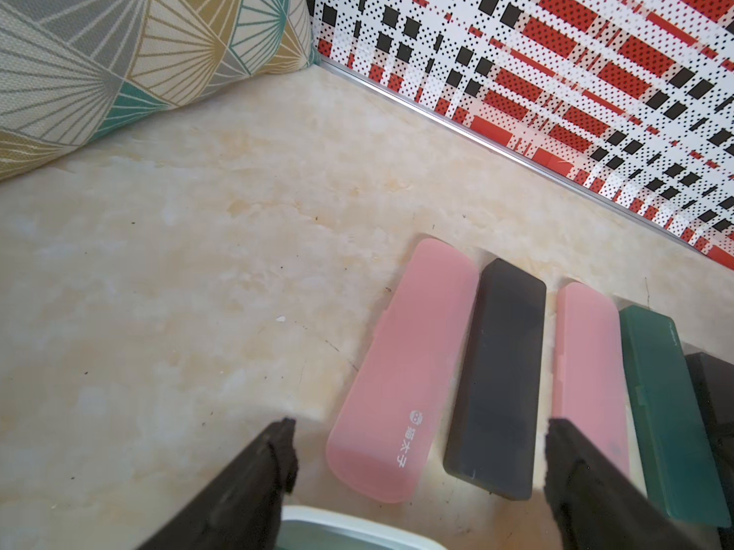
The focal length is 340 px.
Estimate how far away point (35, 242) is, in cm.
24.4
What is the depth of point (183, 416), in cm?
22.8
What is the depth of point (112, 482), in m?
0.202
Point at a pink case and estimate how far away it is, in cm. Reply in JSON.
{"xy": [384, 428], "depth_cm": 25.1}
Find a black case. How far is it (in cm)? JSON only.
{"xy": [490, 447], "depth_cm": 26.3}
